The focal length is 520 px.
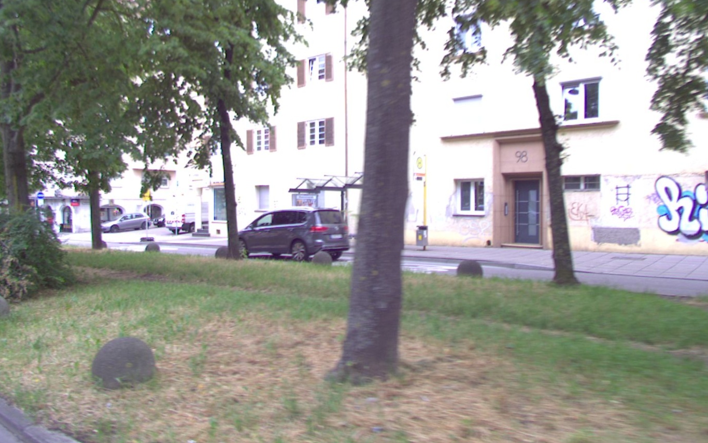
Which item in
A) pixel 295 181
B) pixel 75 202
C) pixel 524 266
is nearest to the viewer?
pixel 524 266

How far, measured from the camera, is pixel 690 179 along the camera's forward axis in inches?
600

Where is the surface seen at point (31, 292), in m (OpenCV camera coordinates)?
(-5.17, 1.11, 8.17)

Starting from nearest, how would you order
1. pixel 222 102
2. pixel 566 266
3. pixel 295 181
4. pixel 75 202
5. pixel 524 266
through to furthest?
pixel 566 266
pixel 222 102
pixel 524 266
pixel 295 181
pixel 75 202

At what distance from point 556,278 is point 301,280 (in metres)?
3.88

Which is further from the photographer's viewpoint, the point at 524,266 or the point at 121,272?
the point at 524,266

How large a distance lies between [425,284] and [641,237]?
11.4 meters

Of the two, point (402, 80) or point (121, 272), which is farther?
point (121, 272)

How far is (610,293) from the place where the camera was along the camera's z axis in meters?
6.55

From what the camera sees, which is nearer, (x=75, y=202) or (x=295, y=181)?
(x=295, y=181)

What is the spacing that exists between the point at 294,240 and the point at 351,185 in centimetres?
790

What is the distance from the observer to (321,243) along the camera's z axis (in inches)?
591

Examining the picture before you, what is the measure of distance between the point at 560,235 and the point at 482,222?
37.9 ft

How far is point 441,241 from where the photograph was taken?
20443 mm

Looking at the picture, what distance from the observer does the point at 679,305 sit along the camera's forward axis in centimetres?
571

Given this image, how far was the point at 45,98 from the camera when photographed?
926cm

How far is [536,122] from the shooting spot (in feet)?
58.8

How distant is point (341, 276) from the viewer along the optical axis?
8934 mm

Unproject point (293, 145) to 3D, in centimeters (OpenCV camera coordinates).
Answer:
(-306, -368, 2561)

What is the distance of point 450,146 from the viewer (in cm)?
2004

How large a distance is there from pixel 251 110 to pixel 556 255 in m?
8.80

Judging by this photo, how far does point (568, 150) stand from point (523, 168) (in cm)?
1065

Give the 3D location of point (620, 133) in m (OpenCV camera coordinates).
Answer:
(8.28, -2.67, 16.29)
